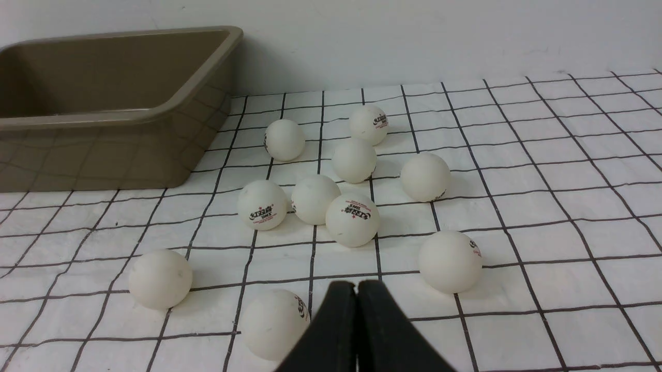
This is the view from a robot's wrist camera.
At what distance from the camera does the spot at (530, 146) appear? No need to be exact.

Along the camera's viewing axis, the spot at (530, 146) is 44 cm out.

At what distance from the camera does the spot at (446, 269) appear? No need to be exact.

Along the camera's viewing axis, the spot at (446, 269) is 29 cm out.

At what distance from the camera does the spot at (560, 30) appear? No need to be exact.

Along the camera's viewing axis, the spot at (560, 30) is 53 cm out.

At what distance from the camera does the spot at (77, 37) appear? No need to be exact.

Along the camera's viewing axis, the spot at (77, 37) is 55 cm out.

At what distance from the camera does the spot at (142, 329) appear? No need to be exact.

Along the camera's viewing axis, the spot at (142, 329) is 31 cm out.

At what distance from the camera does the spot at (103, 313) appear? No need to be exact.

Along the camera's viewing axis, the spot at (103, 313) is 32 cm out.

